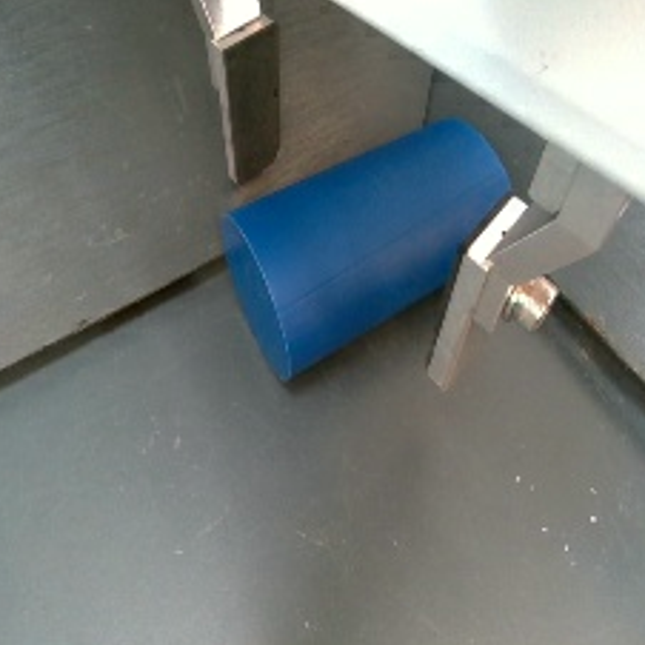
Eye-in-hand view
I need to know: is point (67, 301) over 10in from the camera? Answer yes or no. No.
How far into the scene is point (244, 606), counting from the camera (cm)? 12.3cm, roughly.
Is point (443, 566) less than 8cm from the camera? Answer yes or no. No.
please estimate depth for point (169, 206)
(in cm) The depth is 16.4cm.
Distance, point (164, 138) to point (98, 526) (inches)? About 4.0in apart.
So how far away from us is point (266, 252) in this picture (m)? Somewhere near 0.138m.
